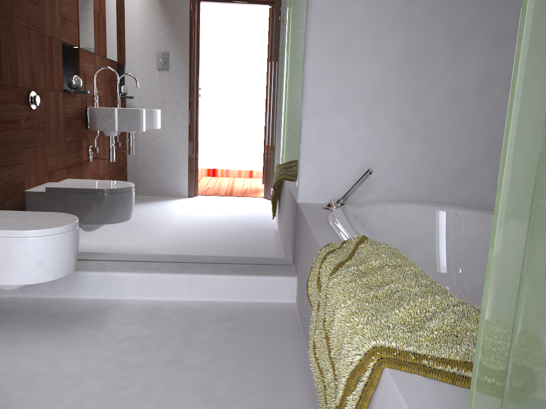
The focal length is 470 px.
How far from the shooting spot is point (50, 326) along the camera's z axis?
6.24ft

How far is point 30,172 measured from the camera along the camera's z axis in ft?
7.32

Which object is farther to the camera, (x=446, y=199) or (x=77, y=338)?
(x=446, y=199)

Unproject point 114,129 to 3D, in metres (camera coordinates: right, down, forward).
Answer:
(-0.74, -0.35, 2.21)

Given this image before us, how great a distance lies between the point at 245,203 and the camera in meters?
2.31

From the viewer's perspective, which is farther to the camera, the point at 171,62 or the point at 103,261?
the point at 103,261

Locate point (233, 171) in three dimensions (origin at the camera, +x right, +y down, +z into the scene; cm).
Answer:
(-19, -16, 228)

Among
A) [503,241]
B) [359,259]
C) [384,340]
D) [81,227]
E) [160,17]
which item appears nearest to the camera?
[503,241]

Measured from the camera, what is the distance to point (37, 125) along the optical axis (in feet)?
7.19

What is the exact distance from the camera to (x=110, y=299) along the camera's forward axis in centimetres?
219

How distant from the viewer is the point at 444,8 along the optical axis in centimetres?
220

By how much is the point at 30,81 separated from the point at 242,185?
3.53 ft

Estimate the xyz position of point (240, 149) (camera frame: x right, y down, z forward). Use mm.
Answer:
(-157, -264, 2258)

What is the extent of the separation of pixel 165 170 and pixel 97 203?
14.3 inches

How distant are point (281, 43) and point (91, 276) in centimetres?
139

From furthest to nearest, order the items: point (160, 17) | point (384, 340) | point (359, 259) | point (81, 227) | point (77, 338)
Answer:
point (81, 227)
point (160, 17)
point (77, 338)
point (359, 259)
point (384, 340)

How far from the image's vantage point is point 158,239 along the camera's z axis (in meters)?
2.32

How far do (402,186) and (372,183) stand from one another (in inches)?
6.0

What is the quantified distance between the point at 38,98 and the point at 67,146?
25 centimetres

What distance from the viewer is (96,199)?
227cm

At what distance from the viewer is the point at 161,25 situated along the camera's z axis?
2.14m

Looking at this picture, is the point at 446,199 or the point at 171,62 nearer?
the point at 171,62

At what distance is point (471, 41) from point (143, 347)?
1.99 metres
